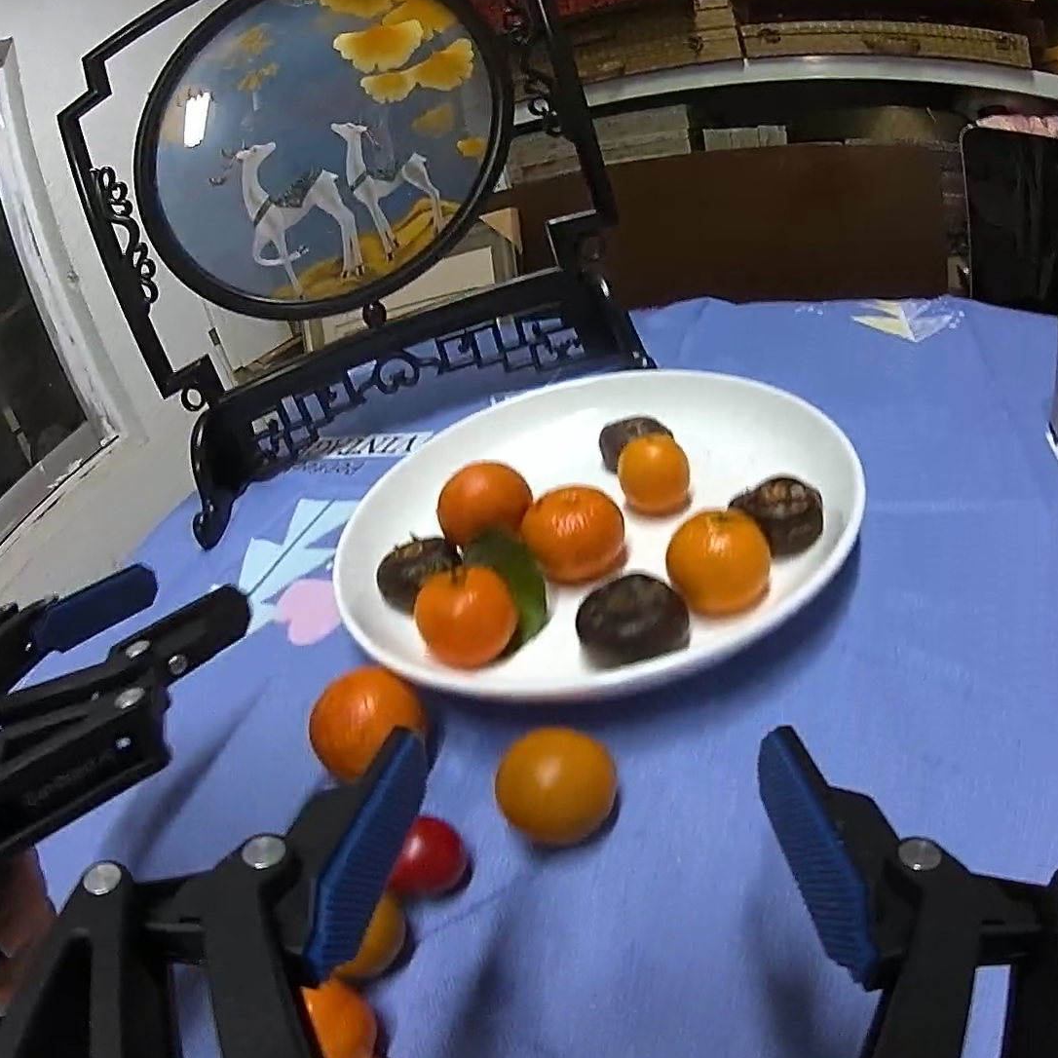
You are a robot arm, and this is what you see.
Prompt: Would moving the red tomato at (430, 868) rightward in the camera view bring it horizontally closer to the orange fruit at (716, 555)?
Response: yes

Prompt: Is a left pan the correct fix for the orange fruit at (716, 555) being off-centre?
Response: no

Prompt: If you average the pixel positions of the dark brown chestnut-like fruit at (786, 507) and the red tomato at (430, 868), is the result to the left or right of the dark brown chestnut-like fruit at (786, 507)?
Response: left

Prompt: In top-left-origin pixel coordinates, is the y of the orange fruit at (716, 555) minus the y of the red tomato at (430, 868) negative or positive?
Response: negative

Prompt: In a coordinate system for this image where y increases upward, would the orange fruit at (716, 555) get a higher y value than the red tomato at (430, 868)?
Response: yes

